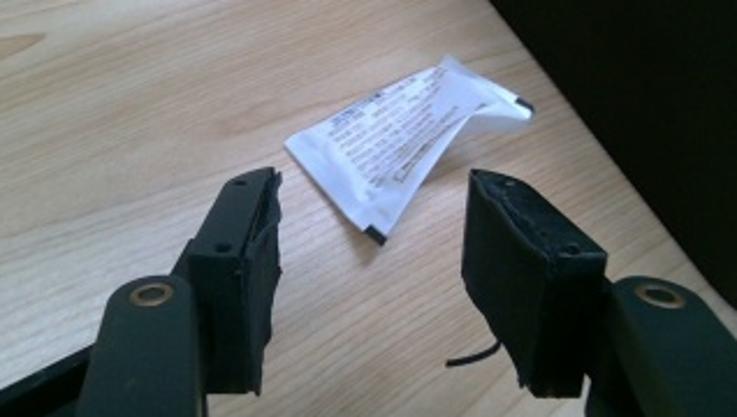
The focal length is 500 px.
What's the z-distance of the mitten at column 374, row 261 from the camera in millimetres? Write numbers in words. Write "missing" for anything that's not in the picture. missing
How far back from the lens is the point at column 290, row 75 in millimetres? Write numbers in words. One hundred sixty-one millimetres
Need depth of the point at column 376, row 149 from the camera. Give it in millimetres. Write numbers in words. One hundred fifty-five millimetres
